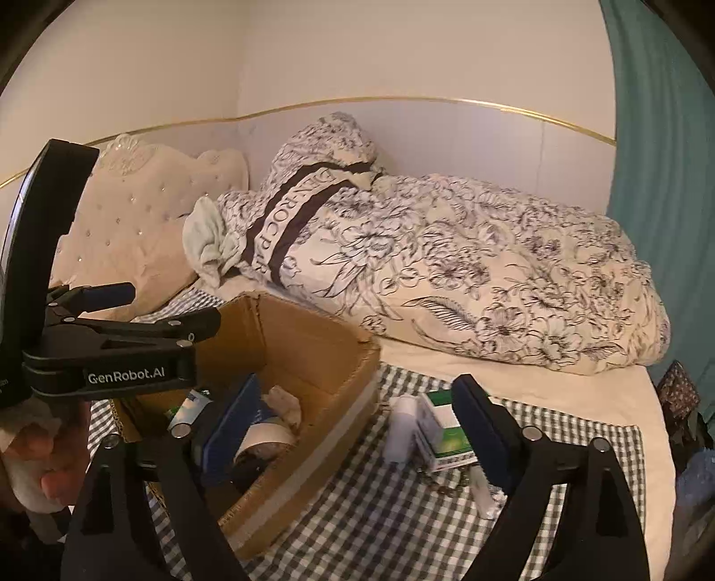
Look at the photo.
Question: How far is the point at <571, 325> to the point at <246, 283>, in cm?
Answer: about 79.0 cm

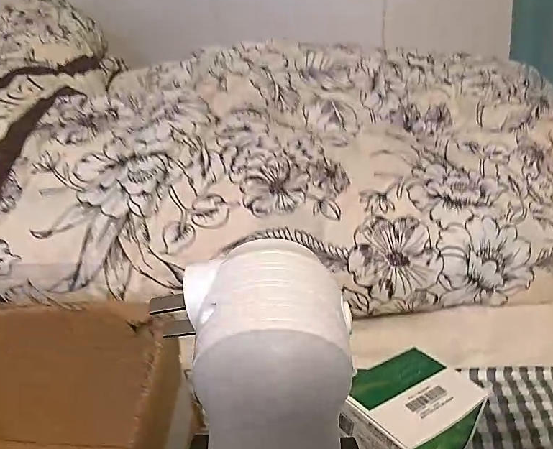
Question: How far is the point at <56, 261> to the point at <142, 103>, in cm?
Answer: about 26.1 cm

